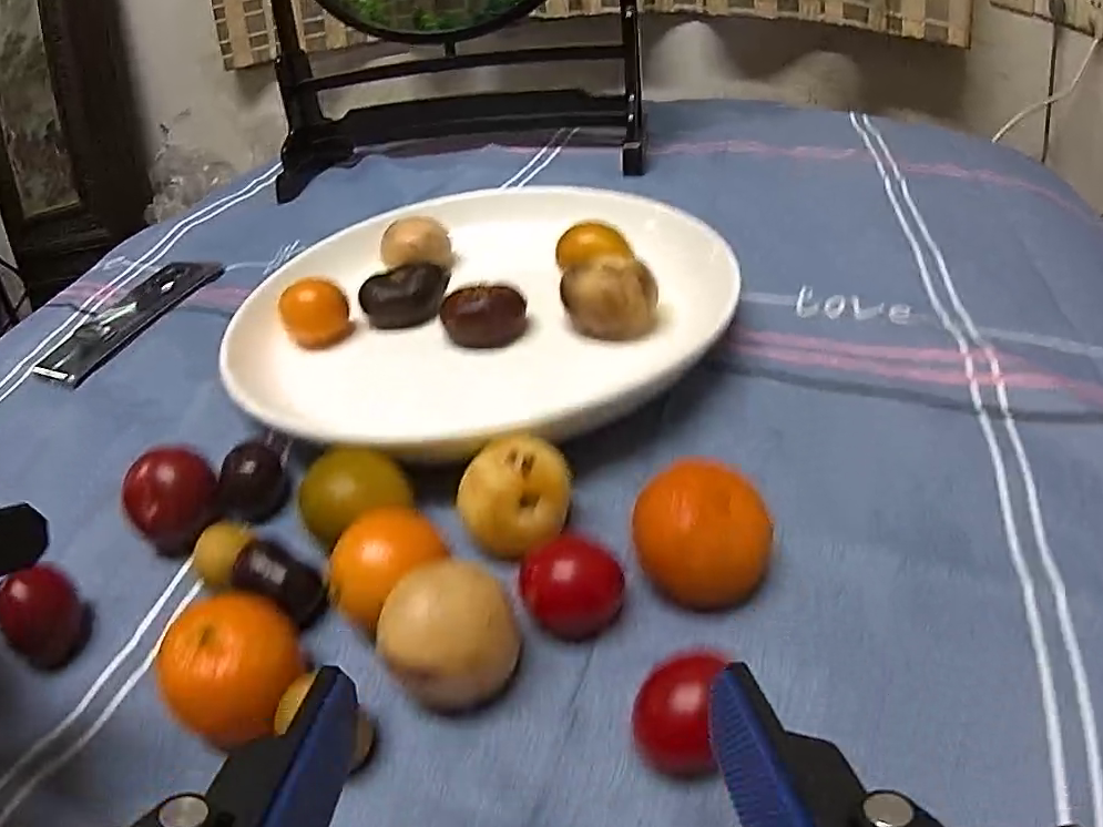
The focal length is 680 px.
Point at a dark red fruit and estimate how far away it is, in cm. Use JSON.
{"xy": [574, 583], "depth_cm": 19.2}
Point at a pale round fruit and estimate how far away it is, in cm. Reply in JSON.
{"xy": [450, 643], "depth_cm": 16.9}
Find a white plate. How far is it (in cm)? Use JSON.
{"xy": [408, 392], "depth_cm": 30.2}
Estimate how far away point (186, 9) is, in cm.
111.6
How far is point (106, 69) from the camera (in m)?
1.134
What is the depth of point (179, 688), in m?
0.167
